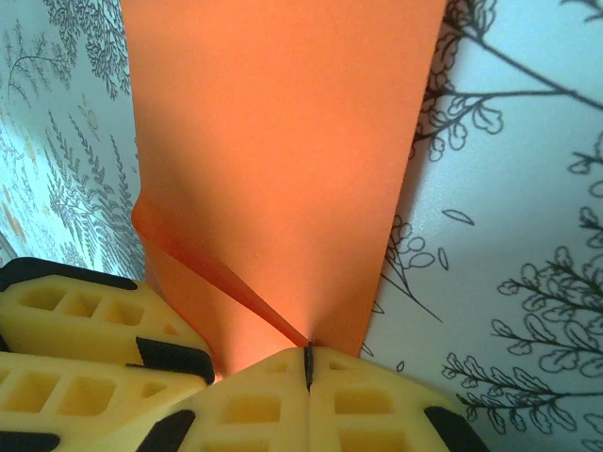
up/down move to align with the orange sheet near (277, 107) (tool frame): 62 mm up
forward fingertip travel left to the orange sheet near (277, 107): 8 mm
